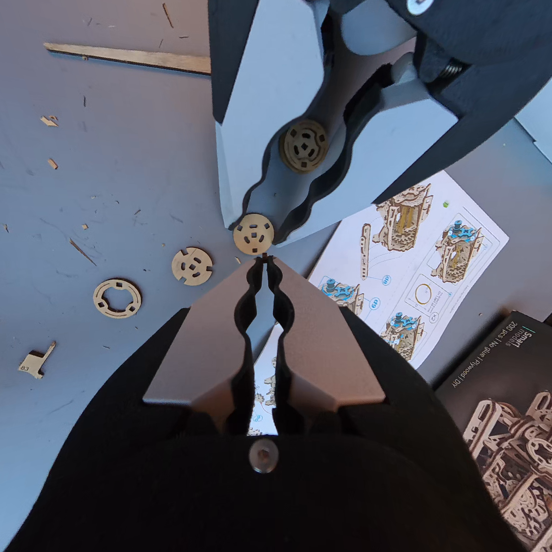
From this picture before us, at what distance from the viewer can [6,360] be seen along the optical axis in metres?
0.144

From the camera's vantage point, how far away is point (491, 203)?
198 millimetres

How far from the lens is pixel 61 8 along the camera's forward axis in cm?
10.7

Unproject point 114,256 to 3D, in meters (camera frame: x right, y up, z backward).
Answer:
(-0.094, 0.011, -0.142)

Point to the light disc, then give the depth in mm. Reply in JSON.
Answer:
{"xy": [253, 233], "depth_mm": 158}

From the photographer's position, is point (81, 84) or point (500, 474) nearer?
point (81, 84)

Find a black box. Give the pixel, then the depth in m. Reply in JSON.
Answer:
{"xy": [501, 435], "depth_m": 0.199}

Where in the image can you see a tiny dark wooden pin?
[264, 256]

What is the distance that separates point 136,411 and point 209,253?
0.351ft

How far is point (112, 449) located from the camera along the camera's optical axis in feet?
0.173

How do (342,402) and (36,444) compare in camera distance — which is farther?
(36,444)

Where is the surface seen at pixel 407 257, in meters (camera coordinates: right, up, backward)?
(0.099, 0.014, -0.193)

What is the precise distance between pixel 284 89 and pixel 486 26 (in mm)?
51

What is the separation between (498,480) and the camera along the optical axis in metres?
0.189

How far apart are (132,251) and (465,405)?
290 mm

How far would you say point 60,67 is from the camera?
0.112 m

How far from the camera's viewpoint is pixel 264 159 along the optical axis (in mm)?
104

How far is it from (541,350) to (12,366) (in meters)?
0.379

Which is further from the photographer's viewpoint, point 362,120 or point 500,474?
point 500,474

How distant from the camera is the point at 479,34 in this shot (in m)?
0.065
